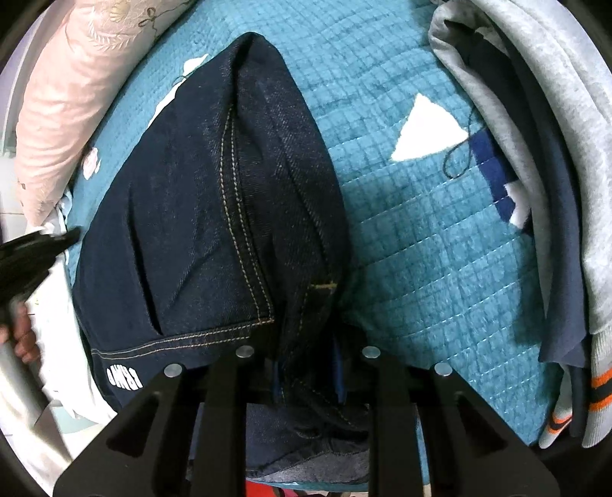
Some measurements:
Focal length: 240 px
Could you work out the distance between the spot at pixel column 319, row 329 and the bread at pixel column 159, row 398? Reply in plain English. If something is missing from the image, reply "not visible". not visible
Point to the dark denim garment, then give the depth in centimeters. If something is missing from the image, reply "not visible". column 199, row 229, 12.8 centimetres
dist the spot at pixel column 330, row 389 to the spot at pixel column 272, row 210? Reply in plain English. approx 9.5 centimetres
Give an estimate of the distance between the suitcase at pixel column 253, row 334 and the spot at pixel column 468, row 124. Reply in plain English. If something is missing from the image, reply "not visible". not visible
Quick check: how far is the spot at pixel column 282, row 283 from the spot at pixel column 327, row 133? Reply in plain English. approx 8.6 centimetres
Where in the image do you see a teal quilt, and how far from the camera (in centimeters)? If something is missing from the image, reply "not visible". column 432, row 245, 10.7 centimetres
